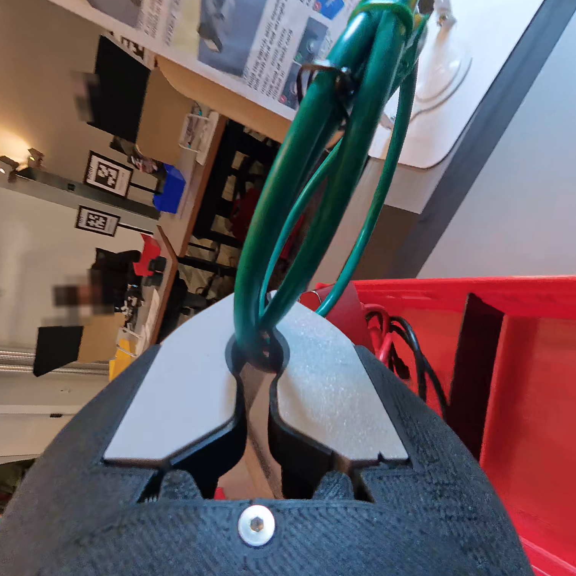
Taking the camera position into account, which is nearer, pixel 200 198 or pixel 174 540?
pixel 174 540

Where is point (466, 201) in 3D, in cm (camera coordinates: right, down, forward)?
(21.5, -10.3, 41.2)

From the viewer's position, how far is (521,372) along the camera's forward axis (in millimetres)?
322

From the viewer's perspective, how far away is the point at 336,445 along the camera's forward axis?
0.212 feet

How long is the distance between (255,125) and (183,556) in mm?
416

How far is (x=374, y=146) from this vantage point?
559 millimetres

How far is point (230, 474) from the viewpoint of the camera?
0.603 meters

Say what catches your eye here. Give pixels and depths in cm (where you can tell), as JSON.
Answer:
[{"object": "bundled green ethernet cord", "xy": [292, 173]}, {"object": "red bin", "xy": [541, 417], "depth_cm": 30.0}]

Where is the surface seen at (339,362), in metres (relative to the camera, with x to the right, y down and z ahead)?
(0.015, 0.022, 0.089)

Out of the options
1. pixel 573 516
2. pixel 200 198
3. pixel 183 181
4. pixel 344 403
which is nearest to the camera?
pixel 344 403

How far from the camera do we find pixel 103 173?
7.481 ft

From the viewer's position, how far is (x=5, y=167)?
11.854ft

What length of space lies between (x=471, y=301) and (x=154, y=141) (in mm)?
1525

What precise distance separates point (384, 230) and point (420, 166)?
96mm

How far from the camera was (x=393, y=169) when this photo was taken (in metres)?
0.205

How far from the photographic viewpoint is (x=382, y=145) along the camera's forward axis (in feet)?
1.788

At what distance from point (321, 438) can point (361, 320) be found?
0.164 m

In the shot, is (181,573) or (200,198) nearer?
(181,573)
